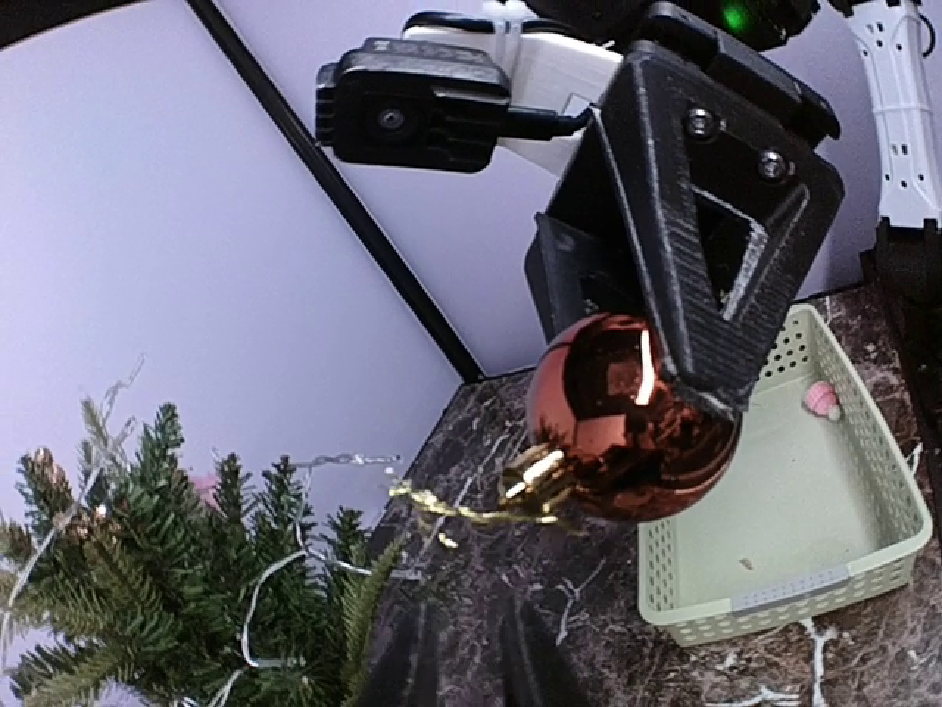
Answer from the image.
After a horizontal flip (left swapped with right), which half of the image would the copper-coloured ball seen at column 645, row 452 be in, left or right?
Left

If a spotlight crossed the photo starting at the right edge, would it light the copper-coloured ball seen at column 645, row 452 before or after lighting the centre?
Before

